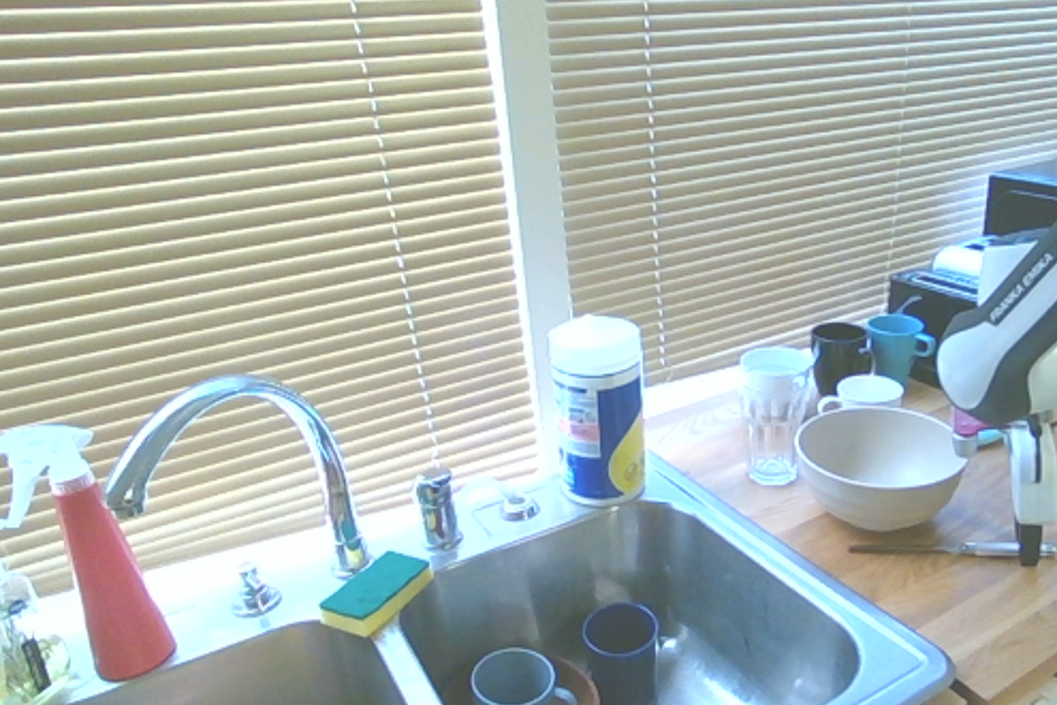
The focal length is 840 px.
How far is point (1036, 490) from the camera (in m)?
0.762
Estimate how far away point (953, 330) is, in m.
0.694
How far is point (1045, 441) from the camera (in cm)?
77.0
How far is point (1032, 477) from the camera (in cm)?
76.0
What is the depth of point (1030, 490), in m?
0.764
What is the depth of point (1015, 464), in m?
0.766
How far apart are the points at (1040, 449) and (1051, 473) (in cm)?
2.2
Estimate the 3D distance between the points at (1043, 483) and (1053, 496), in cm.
1.5
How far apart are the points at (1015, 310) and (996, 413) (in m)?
0.095
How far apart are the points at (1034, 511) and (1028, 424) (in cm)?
8.0
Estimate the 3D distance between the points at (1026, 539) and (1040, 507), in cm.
10.2
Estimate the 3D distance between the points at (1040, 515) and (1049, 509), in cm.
1.0
